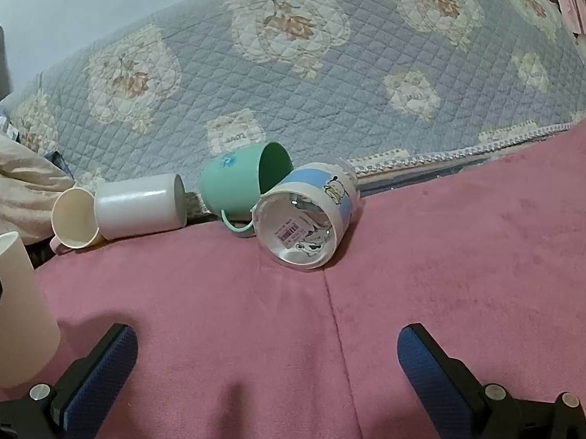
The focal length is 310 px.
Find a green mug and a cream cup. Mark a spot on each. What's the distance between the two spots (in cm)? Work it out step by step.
Green mug: pixel (244, 179), depth ~ 32.3 cm
Cream cup: pixel (74, 217), depth ~ 36.6 cm
Gap across the image ~ 24.2 cm
Depth gap = 36.6 - 32.3 = 4.3 cm
Total distance = sqrt(gap across the image**2 + depth gap**2) = sqrt(24.2**2 + 4.3**2) = 24.6 cm
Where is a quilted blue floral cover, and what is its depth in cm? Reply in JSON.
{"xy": [295, 65], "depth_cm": 43.5}
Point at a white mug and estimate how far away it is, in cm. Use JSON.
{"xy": [140, 206], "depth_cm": 35.8}
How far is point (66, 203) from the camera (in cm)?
35.8
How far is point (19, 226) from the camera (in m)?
0.337
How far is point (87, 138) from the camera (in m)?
0.494
